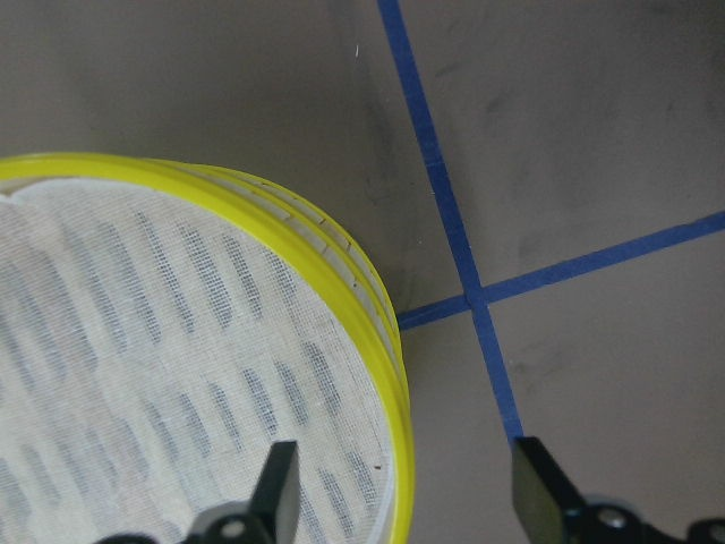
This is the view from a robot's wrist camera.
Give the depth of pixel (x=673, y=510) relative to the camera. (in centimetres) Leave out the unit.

31.3

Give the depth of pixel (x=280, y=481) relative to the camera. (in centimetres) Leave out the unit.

12.1

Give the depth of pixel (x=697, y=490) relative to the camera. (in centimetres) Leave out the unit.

31.1

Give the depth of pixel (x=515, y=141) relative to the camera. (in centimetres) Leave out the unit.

27.5

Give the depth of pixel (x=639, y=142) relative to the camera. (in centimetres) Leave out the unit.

27.5

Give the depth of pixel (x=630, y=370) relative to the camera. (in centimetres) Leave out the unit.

29.8

